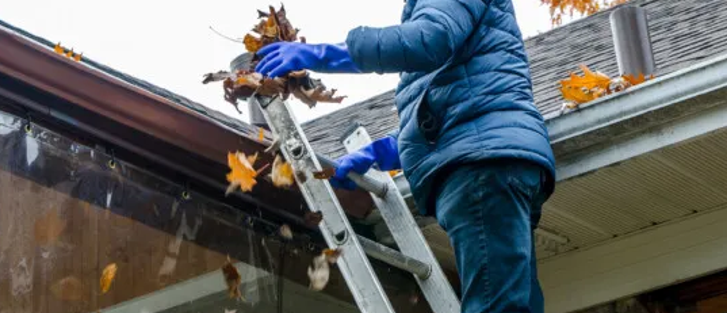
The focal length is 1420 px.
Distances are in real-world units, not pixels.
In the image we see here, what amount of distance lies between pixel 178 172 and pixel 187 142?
173mm

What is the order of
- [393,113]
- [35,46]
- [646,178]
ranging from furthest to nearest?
[393,113] > [646,178] > [35,46]

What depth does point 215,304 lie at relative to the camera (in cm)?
493

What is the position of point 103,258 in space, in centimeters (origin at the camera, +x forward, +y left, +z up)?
(459, 84, -33)

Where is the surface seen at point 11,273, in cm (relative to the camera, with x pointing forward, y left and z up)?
(422, 105, -35)

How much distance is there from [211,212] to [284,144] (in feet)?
1.31

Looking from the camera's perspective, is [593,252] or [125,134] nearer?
[125,134]

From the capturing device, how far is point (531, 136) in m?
4.62

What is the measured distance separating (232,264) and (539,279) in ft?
5.23

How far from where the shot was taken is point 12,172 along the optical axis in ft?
14.2

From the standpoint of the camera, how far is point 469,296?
4.46 meters

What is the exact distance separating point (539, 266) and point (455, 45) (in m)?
1.73

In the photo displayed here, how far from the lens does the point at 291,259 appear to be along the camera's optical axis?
531 centimetres

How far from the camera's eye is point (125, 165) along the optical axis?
15.7 ft

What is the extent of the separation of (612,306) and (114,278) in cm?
225

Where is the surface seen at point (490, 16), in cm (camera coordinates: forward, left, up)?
(485, -44, 48)

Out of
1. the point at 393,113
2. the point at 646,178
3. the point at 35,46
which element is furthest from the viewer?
the point at 393,113

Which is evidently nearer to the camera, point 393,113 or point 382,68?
point 382,68

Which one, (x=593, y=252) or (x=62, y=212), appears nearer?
(x=62, y=212)

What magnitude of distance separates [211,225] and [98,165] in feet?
1.78

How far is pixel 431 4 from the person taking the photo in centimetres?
459

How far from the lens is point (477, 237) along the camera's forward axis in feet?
14.7

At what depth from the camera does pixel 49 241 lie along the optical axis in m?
4.38
